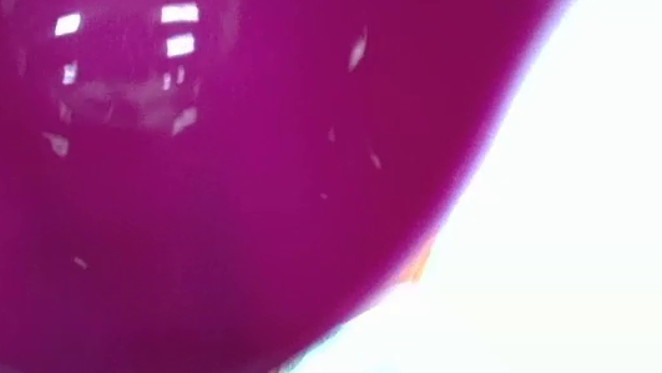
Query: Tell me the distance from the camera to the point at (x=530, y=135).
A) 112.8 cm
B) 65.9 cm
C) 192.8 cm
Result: B
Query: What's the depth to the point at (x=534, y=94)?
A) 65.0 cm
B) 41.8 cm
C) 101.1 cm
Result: A
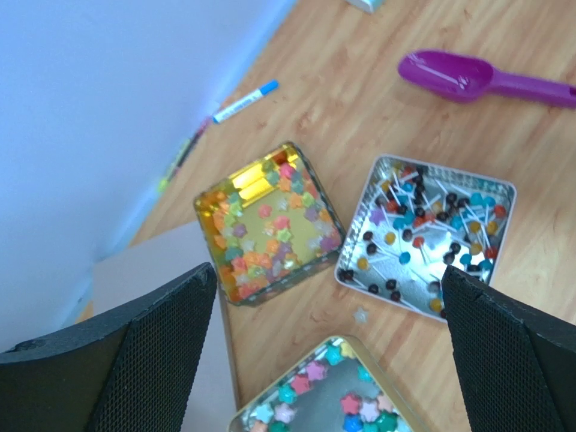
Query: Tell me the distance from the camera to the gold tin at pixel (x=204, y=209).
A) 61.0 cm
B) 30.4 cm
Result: A
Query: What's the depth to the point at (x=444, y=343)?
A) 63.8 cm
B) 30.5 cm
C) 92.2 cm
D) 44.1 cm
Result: D
